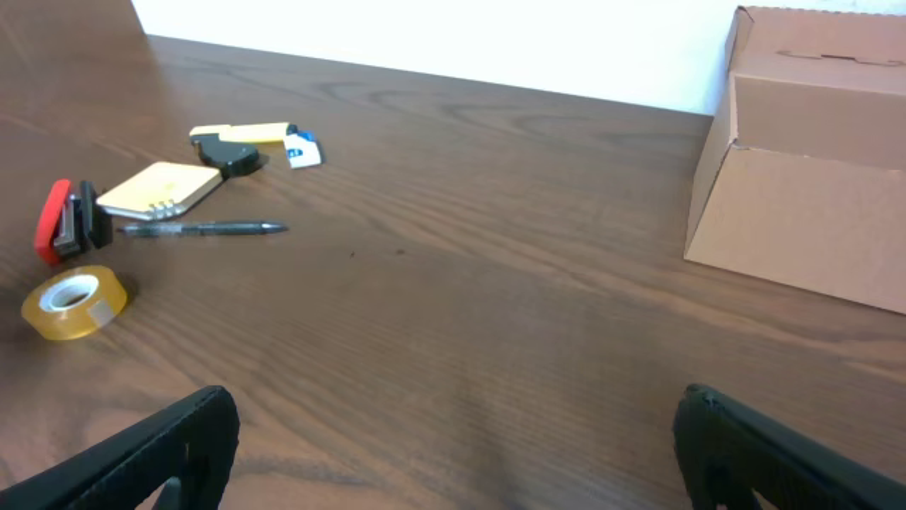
Teleop check — nudging the hand 0.1 metres forward, would it still be short of the container at <807, 199>? True or false? True
is the container at <807, 199> left of the jaws
True or false? False
